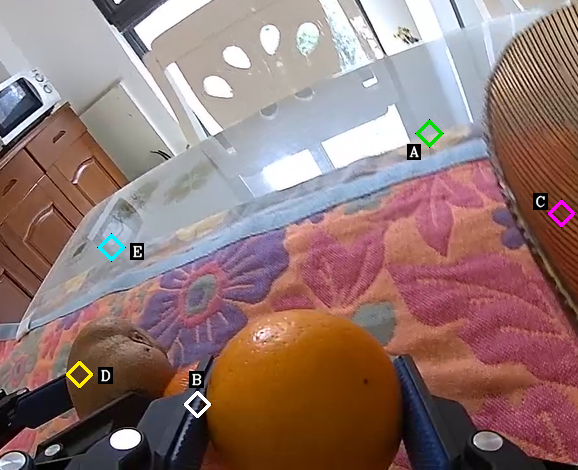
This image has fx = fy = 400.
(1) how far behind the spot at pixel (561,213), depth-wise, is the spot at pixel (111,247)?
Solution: Just about 32.2 cm.
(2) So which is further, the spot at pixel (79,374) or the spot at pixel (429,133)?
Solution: The spot at pixel (429,133) is more distant.
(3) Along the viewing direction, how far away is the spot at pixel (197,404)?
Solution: It's roughly 9.1 cm from the lens.
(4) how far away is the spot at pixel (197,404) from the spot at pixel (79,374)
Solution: Best guess: 10.6 cm.
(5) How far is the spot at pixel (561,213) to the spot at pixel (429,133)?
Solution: I get 16.8 cm.
